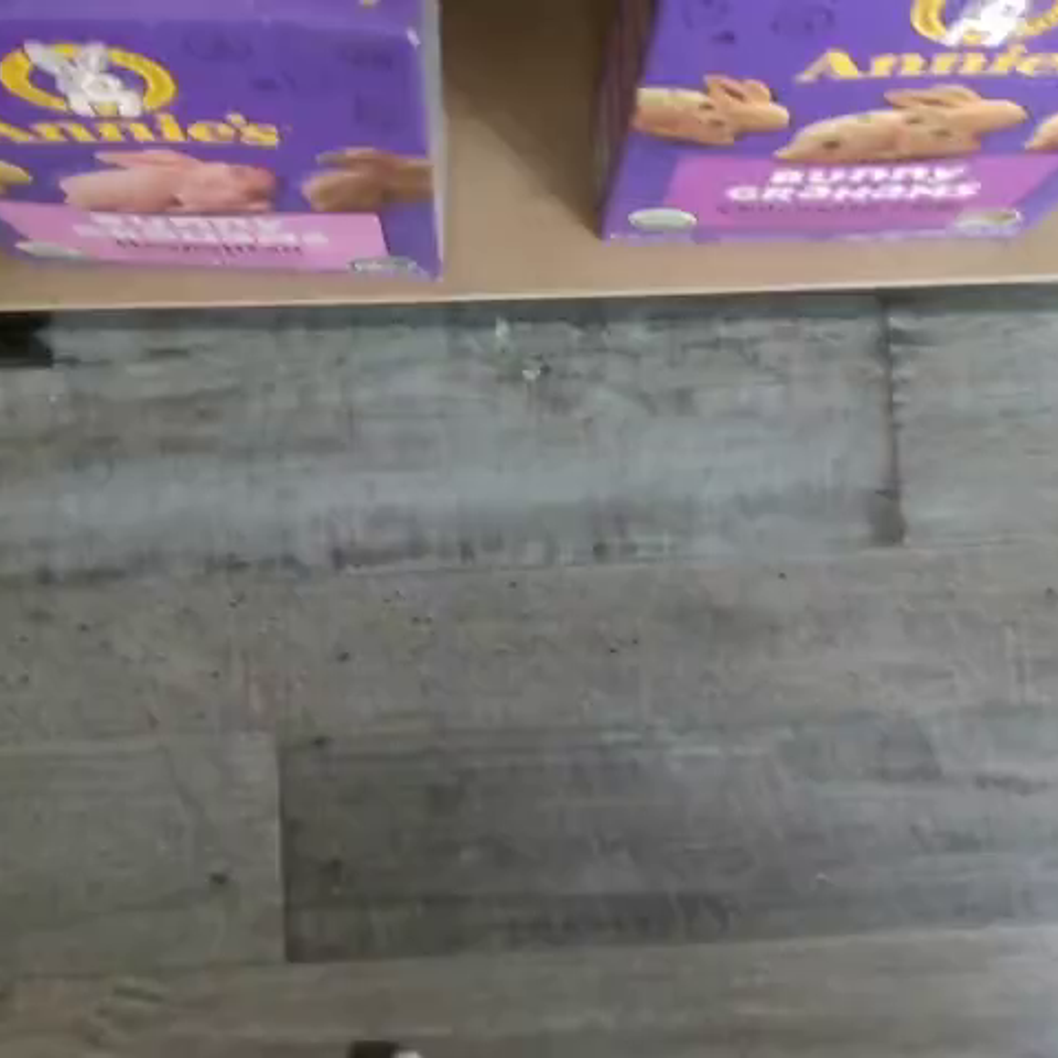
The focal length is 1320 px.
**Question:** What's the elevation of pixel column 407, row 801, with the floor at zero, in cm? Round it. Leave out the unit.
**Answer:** 0

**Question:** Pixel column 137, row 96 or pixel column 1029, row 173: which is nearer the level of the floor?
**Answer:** pixel column 1029, row 173

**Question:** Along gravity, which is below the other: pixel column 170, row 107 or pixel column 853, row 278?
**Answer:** pixel column 853, row 278

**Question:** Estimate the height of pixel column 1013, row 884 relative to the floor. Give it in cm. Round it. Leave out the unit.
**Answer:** 0

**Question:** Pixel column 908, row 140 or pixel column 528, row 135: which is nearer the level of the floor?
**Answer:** pixel column 528, row 135

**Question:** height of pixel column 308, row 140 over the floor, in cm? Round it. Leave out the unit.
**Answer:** 21

